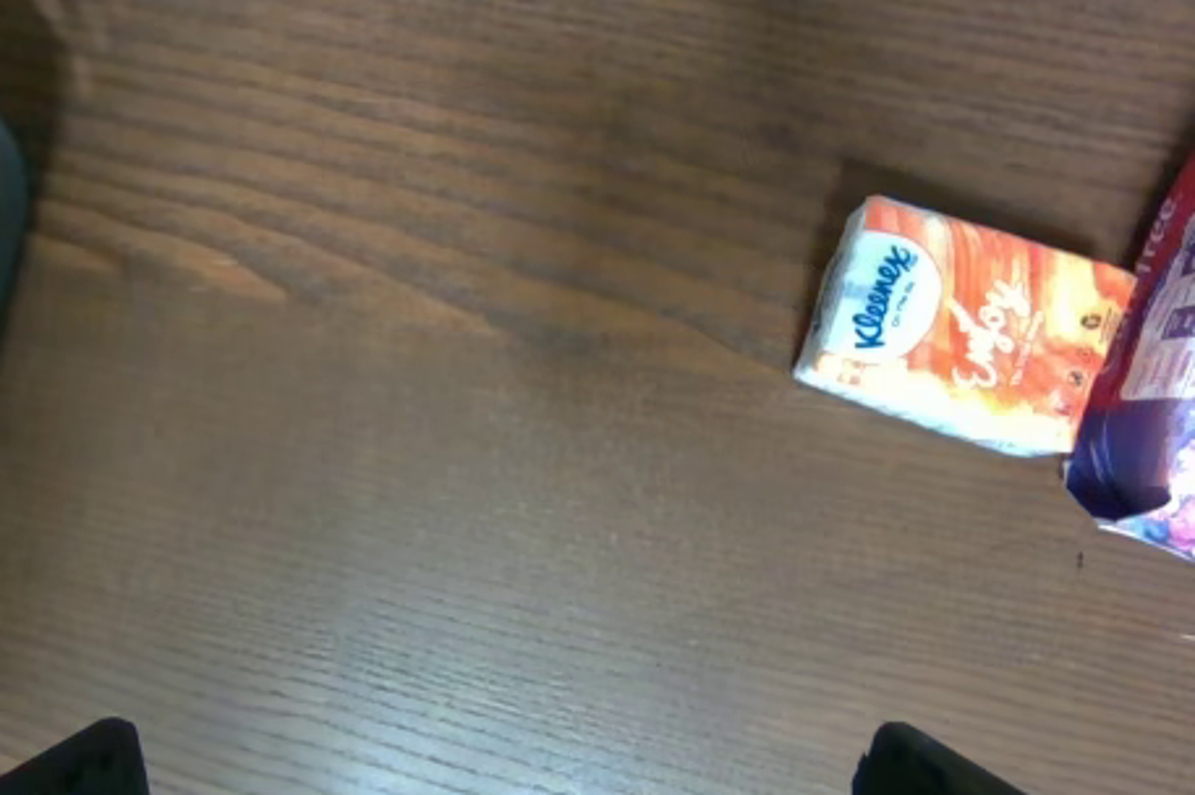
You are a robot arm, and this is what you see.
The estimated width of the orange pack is 75 mm.
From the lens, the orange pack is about 229 mm away.
